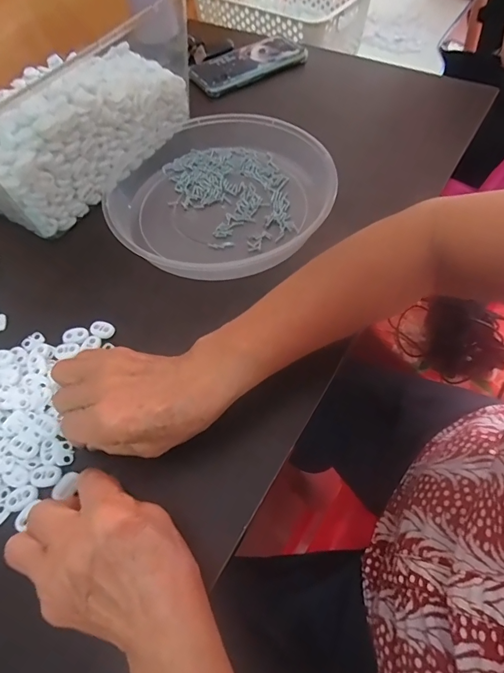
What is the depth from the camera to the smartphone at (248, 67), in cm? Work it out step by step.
Opposite edges: (196, 85), (299, 44)
Real span across the view ≈ 16.1 cm
Span in the image = √((299 - 196)² + (85 - 44)²) = 111 px
Focal length ≈ 410 px
Distance = focal length · real span / span in the image = 410 · 16.1 / 111 = 59.5 cm
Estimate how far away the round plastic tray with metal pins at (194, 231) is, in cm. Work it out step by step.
Opposite edges: (105, 197), (336, 197)
Real span across the view ≈ 24.7 cm
Span in the image = 336 - 105 = 231 px
Distance = focal length · real span / span in the image = 410 · 24.7 / 231 = 43.8 cm
